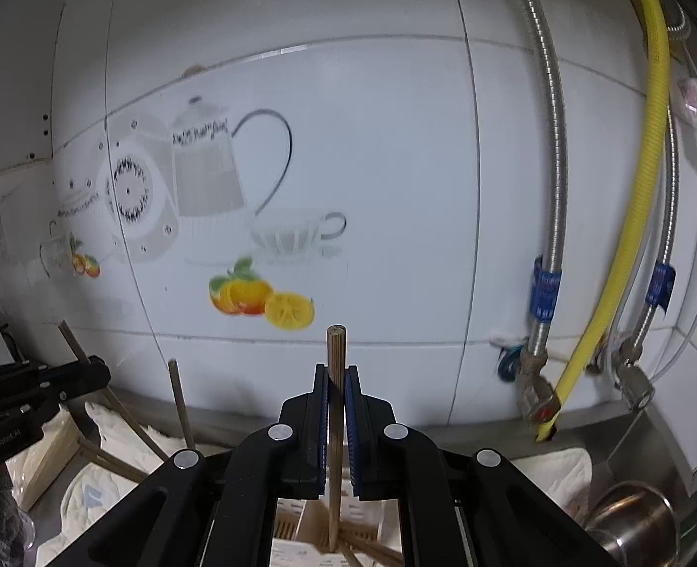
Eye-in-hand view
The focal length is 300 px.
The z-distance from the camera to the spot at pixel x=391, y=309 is 24.7 cm.
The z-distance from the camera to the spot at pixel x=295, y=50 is 17.1 cm.
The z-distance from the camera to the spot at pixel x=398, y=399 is 28.7 cm.
